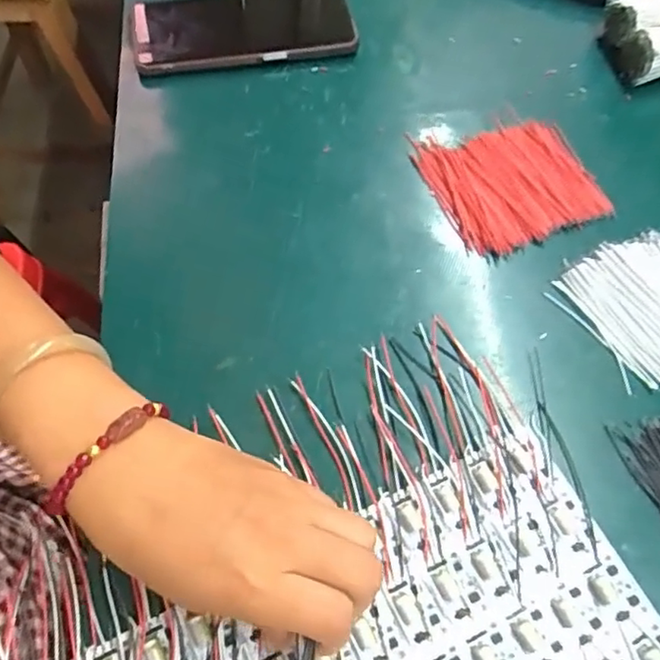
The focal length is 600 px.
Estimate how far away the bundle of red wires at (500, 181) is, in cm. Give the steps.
Edges: (413, 142), (611, 213)
True span ≈ 13.9 cm
Apparent span = √((611 - 413)² + (213 - 142)²) = 210 px
Depth = focal length · true span / apparent span = 600 · 13.9 / 210 = 39.7 cm
